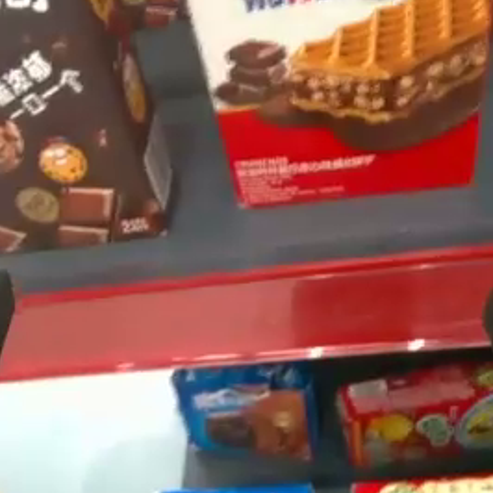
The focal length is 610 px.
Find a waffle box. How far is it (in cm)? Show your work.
Position in the image: (345, 71)
Edges: (212, 99), (480, 99)
Span in the image = 480 - 212 = 268 px
True span ~ 8.5 cm
Distance = focal length * true span / span in the image = 610 * 8.5 / 268 = 19.3 cm
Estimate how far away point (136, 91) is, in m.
0.22
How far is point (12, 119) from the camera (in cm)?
20.7
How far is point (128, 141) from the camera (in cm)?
21.3
